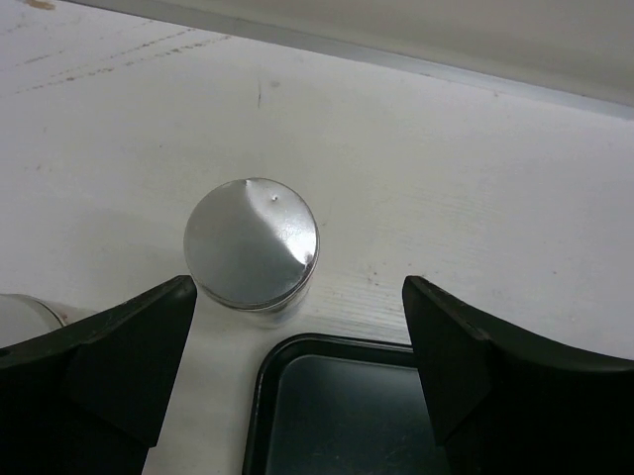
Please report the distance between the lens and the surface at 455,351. 96mm
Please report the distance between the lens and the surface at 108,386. 90mm
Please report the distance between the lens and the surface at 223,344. 296mm
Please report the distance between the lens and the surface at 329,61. 373mm
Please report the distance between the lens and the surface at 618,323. 318mm
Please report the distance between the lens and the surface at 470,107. 367mm
